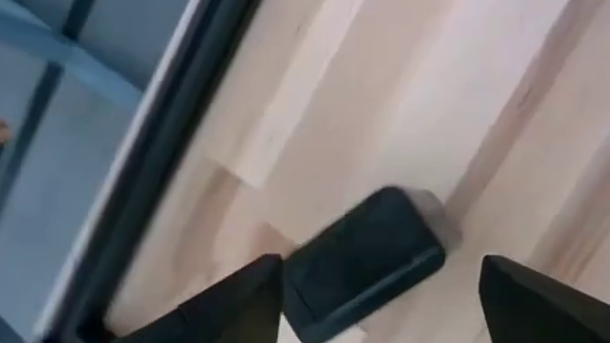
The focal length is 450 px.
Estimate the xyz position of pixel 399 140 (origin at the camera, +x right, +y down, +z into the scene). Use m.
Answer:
(0.046, -0.015, 0.218)

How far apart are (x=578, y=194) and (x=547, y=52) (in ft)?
0.21

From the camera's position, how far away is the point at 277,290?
3.42 inches

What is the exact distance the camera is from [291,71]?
0.24 metres

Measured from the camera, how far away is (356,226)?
0.471 ft

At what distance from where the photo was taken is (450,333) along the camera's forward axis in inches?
7.92

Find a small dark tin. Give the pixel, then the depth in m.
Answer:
(362,267), 0.141 m

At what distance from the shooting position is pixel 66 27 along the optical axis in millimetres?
1408

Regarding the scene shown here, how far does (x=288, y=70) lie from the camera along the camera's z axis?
24.4cm

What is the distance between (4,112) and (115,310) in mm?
1486

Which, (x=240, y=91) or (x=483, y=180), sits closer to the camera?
(x=483, y=180)

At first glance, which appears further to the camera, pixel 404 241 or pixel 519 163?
pixel 519 163

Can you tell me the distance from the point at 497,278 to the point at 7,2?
5.654 feet

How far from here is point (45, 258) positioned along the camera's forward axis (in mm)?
1386

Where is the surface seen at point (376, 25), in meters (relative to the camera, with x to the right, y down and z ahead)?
(0.036, -0.072, 0.228)

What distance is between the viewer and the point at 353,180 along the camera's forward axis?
0.23 meters

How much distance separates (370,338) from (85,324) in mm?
169
